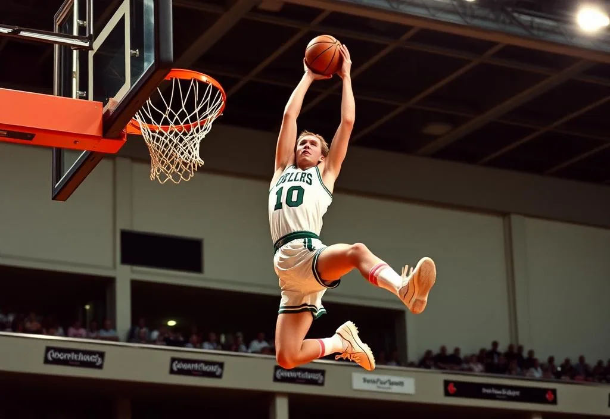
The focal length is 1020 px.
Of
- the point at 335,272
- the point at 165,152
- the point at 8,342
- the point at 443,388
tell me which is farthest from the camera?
the point at 443,388

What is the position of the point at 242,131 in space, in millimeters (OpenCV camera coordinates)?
(-1474, -1823, 23953)

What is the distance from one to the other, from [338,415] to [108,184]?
753 centimetres

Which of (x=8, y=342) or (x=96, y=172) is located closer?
(x=8, y=342)

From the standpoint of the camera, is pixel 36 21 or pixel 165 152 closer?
pixel 165 152

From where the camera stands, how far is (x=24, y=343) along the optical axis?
1836 cm

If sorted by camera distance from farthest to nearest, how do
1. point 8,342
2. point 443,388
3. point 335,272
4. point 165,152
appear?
point 443,388 > point 8,342 > point 165,152 > point 335,272

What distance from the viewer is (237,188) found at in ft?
77.8

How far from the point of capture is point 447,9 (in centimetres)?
1803

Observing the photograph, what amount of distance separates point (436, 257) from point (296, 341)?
16997mm

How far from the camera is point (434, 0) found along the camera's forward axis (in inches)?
706

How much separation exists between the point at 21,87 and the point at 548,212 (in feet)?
45.2

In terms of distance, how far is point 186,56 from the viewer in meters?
20.0

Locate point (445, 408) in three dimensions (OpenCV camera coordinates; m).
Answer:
(3.09, 4.40, 22.53)

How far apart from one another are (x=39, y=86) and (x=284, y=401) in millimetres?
8056

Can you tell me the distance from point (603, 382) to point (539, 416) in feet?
7.81

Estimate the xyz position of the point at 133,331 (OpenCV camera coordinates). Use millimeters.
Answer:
(-3486, 2483, 20719)

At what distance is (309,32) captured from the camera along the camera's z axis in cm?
1981

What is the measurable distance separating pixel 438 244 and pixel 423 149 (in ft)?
7.92

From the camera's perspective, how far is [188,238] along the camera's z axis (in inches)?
891

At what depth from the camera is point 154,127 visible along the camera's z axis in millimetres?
10797

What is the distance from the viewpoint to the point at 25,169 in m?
21.4
